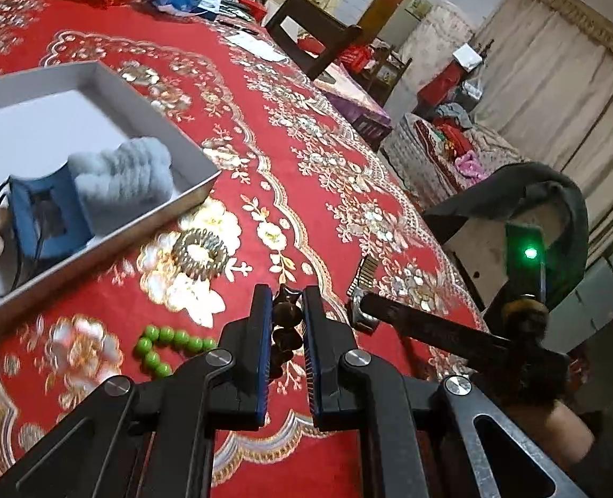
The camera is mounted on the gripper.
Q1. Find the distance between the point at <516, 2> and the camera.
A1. 2.39 m.

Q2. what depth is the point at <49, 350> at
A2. 0.14 m.

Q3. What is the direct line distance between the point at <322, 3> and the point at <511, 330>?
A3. 3.29 m.

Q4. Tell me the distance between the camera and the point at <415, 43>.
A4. 3.06 m.

